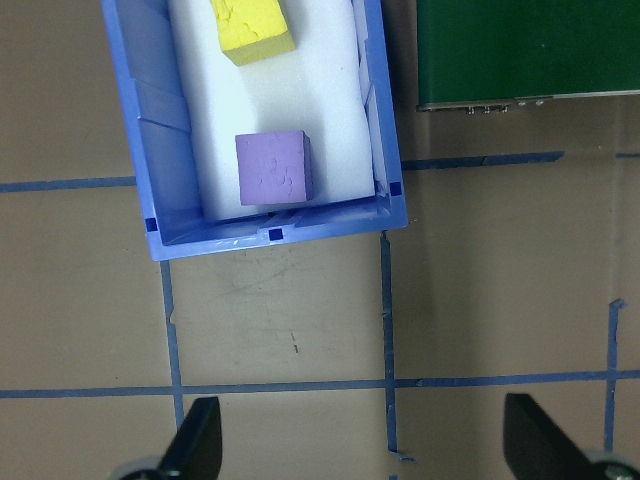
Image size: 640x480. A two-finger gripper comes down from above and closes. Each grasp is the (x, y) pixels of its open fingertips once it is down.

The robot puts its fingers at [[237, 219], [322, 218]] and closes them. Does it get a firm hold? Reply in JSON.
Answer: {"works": false, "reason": "slips"}

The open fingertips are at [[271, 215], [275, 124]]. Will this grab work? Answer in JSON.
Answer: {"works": false, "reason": "blocked"}

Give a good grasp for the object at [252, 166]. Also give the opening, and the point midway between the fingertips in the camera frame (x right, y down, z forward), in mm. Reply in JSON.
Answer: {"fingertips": [[233, 172], [319, 166]], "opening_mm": 79, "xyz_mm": [-44, -65, 423]}

